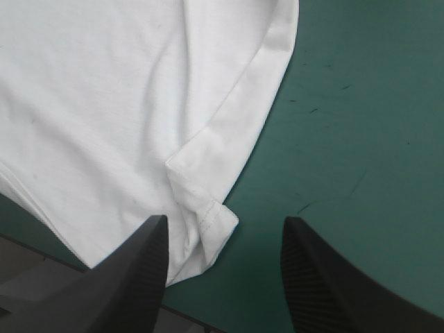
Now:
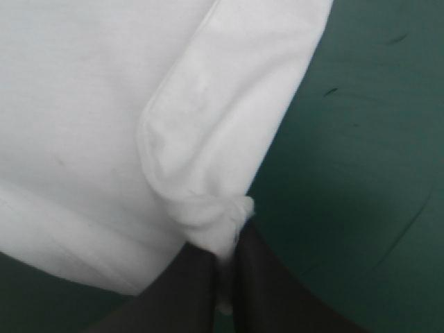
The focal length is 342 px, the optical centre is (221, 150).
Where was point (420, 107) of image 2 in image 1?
[363, 118]
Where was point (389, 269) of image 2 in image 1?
[354, 206]
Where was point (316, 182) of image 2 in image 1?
[310, 156]
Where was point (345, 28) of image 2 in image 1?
[322, 80]
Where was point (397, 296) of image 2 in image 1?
[360, 222]
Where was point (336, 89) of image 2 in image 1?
[319, 108]
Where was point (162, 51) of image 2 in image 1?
[230, 85]
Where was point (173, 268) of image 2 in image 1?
on the gripper
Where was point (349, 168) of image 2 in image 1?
[328, 148]
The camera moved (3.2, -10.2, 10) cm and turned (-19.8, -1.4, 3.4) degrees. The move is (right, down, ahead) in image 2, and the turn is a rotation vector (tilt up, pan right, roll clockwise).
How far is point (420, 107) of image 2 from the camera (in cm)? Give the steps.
In image 1: (363, 118)
Lens distortion: small
Corrected for the turn = (363, 118) rotated by (19.8, 1.4, -3.4) degrees = (382, -22)
Parallax in y = -22 - 107 = -129 px
Pixels from centre = -22 - 150 = -172 px
Depth = (focal length * move down - pixels from centre * move ahead) / parallax = (342 * (-10.2) - (-172) * 10) / (-129) = (-3488.4 - (-1720)) / (-129) = -1768.4 / (-129) = 13.7 cm
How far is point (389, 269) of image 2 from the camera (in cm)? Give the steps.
In image 1: (354, 206)
Lens distortion: small
Corrected for the turn = (354, 206) rotated by (19.8, 1.4, -3.4) degrees = (364, 78)
Parallax in y = 78 - 269 = -191 px
Pixels from centre = 78 - 150 = -72 px
Depth = (focal length * move down - pixels from centre * move ahead) / parallax = (342 * (-10.2) - (-72) * 10) / (-191) = (-3488.4 - (-720)) / (-191) = -2768.4 / (-191) = 14.5 cm
